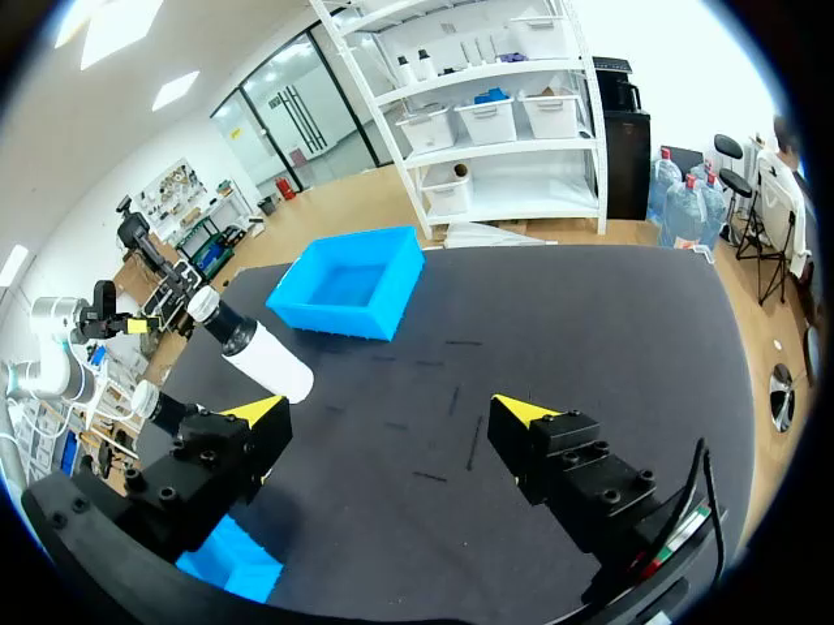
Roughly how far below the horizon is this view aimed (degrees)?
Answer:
46
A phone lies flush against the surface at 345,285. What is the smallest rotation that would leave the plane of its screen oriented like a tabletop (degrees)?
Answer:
2
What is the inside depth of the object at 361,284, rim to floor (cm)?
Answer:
7
